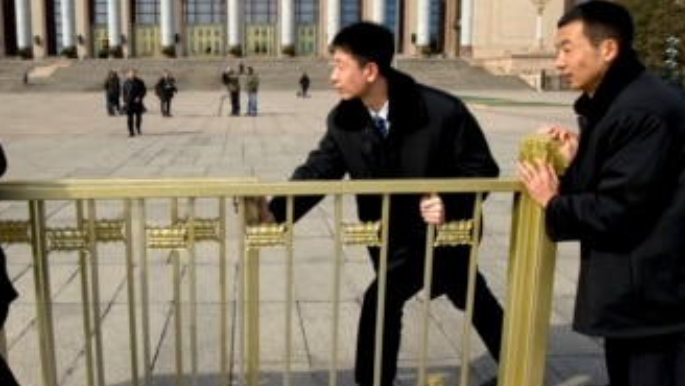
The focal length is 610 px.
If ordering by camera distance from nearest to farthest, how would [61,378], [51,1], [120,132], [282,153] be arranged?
[61,378] → [282,153] → [120,132] → [51,1]

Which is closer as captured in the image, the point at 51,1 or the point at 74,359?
the point at 74,359

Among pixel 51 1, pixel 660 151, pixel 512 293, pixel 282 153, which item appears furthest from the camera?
pixel 51 1

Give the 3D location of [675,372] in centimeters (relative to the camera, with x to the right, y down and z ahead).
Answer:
(103, 56, 211)

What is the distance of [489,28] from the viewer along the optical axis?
43078mm

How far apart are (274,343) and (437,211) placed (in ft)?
5.34

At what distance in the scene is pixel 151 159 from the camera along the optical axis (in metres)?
9.68

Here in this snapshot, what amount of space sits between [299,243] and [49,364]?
3548 mm

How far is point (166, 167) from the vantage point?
8.86 meters

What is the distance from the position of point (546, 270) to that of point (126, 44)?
44.1 metres

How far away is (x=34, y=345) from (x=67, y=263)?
158 cm

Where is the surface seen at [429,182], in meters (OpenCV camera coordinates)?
(0.29, -0.04, 2.17)

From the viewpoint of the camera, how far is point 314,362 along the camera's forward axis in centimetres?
329

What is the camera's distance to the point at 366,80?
2.38 meters

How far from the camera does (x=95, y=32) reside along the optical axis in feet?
138

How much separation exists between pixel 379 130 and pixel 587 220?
0.87 metres

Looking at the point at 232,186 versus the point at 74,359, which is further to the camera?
the point at 74,359

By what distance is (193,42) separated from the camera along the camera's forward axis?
4372cm

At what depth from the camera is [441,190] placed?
2.17m

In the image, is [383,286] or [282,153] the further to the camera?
[282,153]

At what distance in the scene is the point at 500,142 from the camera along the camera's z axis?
12.1m

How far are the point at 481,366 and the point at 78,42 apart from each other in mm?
42559

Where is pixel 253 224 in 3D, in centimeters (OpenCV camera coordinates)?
(-32, 11, 210)
